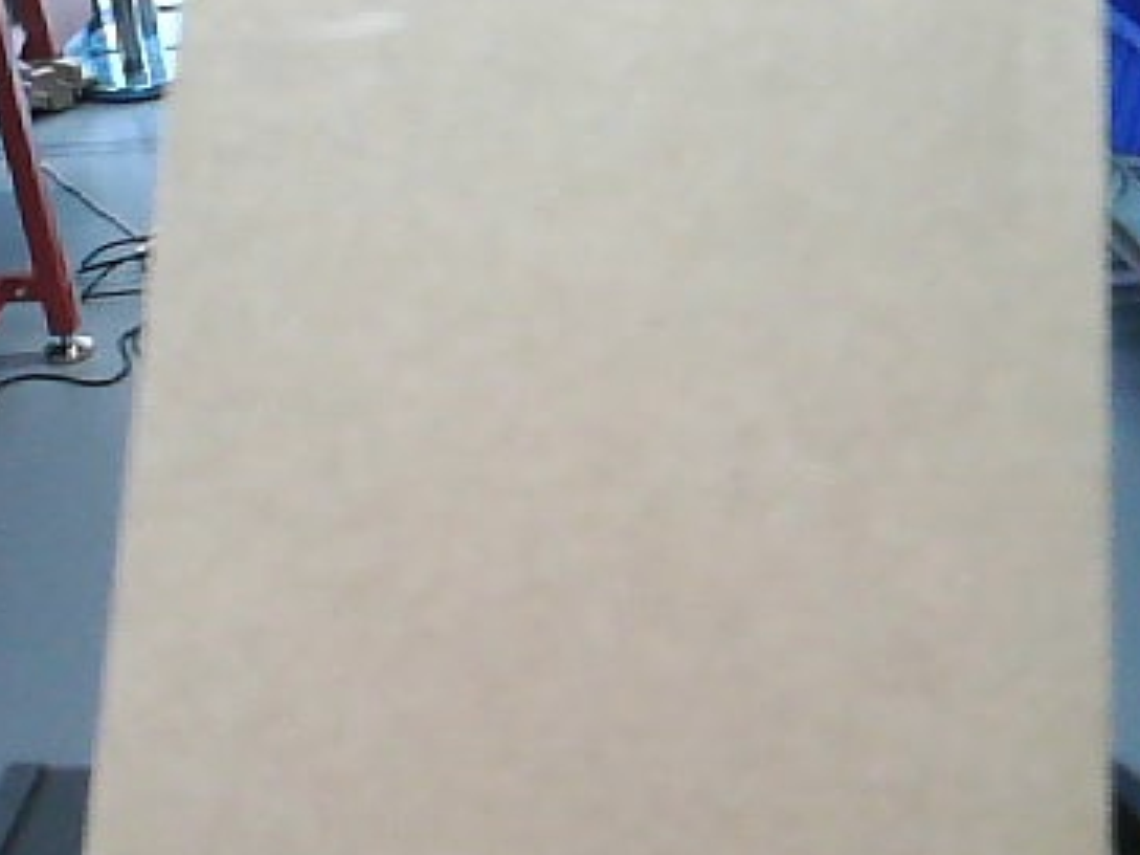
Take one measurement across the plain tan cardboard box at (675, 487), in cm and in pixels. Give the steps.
Actual span: about 4.8 cm
Edges: (127, 487), (1107, 487)
Span in the image = 1107 - 127 = 980 px
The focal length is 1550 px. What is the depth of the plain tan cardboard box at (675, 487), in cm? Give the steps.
Distance from the camera = focal length * actual span / span in the image = 1550 * 4.8 / 980 = 7.6 cm
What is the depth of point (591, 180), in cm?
7.8
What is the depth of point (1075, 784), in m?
0.074
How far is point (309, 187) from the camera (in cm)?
7.9
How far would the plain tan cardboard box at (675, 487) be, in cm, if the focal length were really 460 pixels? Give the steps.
Distance from the camera = focal length * actual span / span in the image = 460 * 4.8 / 980 = 2.3 cm
